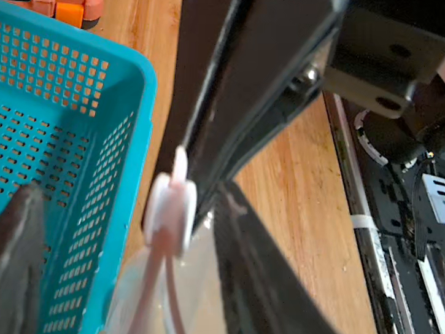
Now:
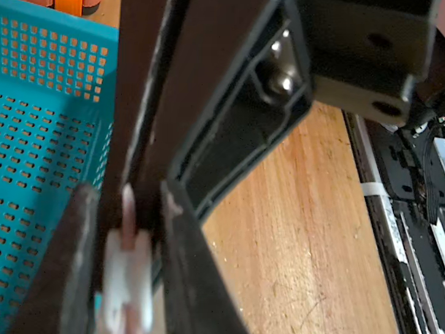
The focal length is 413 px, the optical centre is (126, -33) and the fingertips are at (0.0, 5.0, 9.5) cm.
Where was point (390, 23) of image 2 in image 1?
[413, 38]
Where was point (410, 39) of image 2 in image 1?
[428, 53]
